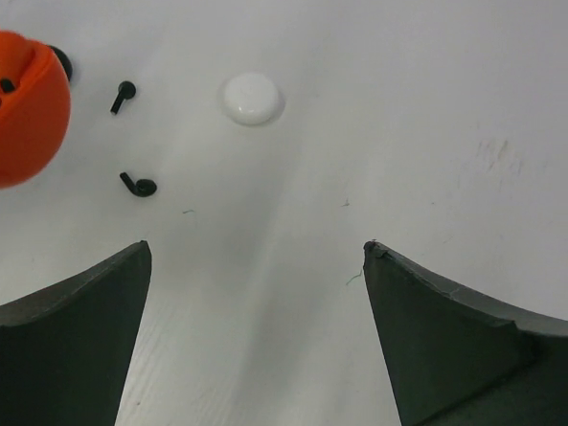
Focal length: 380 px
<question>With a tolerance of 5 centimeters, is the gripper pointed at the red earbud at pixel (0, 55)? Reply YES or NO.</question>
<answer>NO</answer>
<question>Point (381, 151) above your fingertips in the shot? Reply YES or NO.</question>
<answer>YES</answer>
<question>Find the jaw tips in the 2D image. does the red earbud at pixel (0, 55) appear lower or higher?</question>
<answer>Higher</answer>
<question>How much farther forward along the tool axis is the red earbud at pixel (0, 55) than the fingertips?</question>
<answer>Approximately 1.5 centimeters</answer>
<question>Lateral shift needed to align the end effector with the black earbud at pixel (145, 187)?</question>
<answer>8.9 centimeters left</answer>
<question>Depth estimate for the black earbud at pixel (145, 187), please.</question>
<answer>Approximately 29.2 centimeters</answer>
